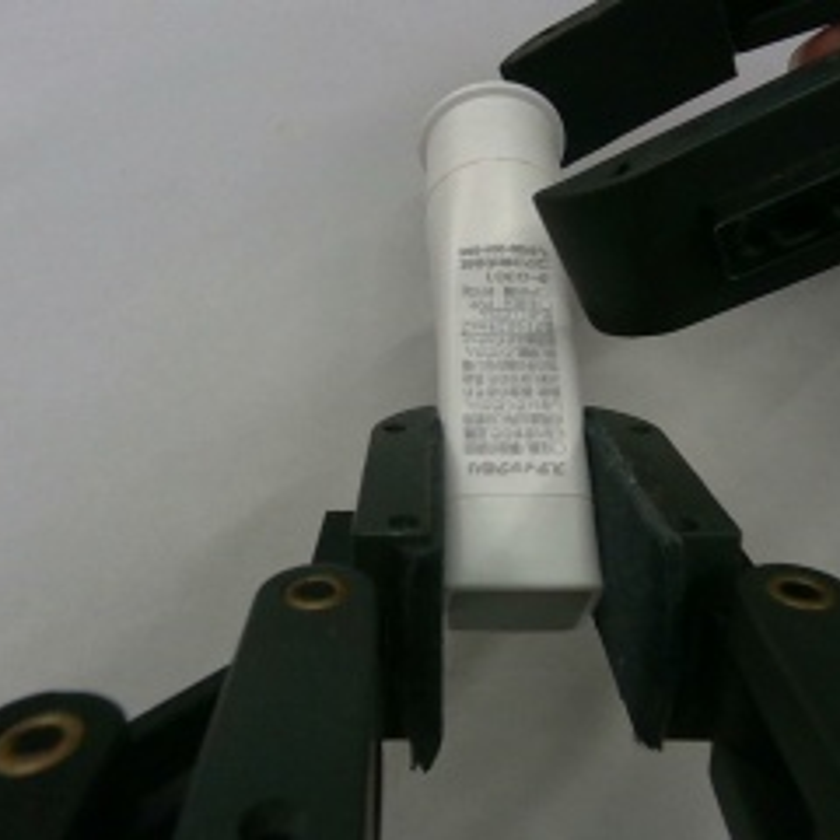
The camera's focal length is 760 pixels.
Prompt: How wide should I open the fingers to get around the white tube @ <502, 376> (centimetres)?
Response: 1.6cm

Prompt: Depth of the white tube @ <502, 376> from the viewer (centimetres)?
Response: 9.1cm

